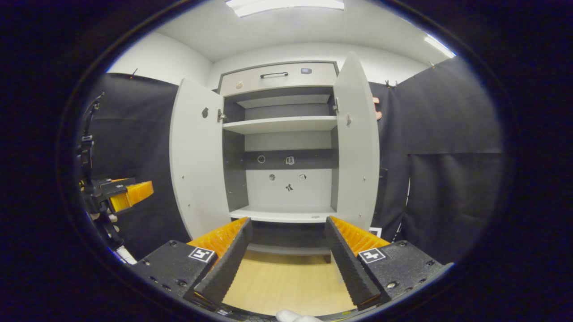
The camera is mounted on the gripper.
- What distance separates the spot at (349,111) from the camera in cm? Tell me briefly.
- Around 34.7 centimeters.
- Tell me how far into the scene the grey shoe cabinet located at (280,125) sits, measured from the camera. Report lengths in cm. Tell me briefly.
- Approximately 59.6 centimeters.
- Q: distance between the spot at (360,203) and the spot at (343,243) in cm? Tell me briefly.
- 24.5 centimeters or so.
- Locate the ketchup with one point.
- I can't find the ketchup in this picture.
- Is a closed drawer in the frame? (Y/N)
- Y
